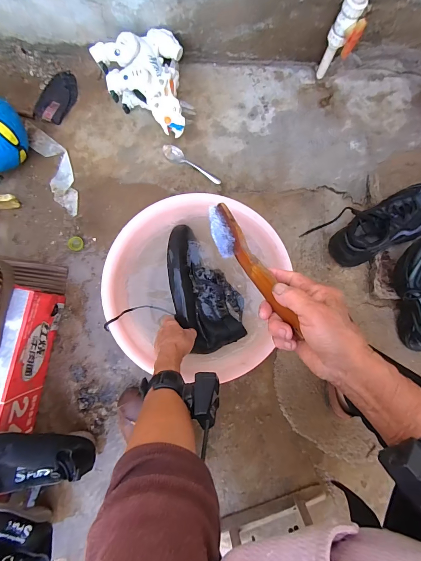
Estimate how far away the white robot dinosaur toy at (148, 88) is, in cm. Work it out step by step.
Edges: (165, 29), (166, 135)
True size across the line of sight ≈ 23.3 cm
Size in pixels = √((166 − 165)² + (135 − 29)²) = 106 px
Focal length ≈ 300 px
Depth = focal length × true size ÷ size in pixels = 300 × 23.3 ÷ 106 = 65.9 cm
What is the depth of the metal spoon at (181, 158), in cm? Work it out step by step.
Edges: (162, 151), (221, 181)
True size across the line of sight ≈ 15.8 cm
Size in pixels = √((221 − 162)² + (181 − 151)²) = 66 px
Depth = focal length × true size ÷ size in pixels = 300 × 15.8 ÷ 66 = 71.8 cm
